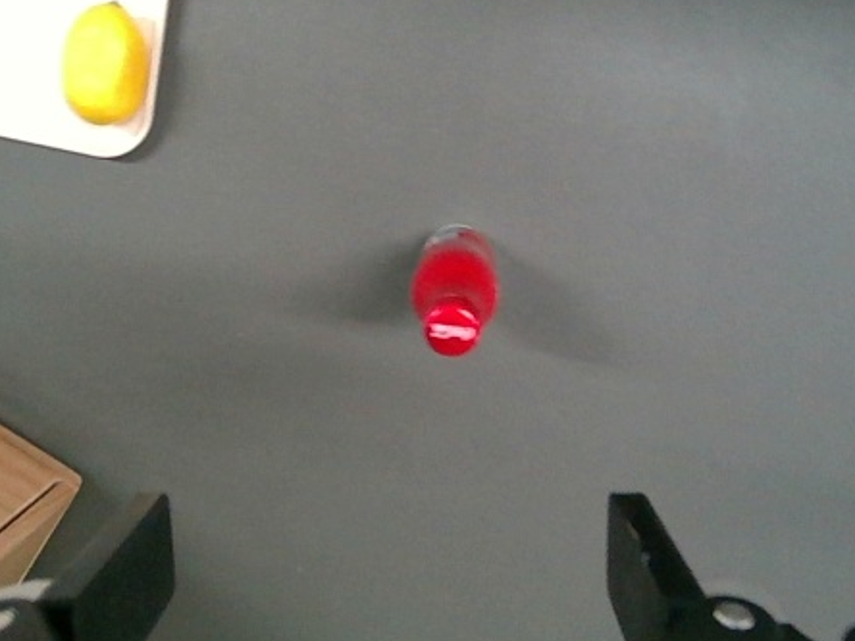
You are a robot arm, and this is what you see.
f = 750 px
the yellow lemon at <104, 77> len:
7.9 centimeters
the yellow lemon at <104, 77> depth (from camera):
49.4 centimeters
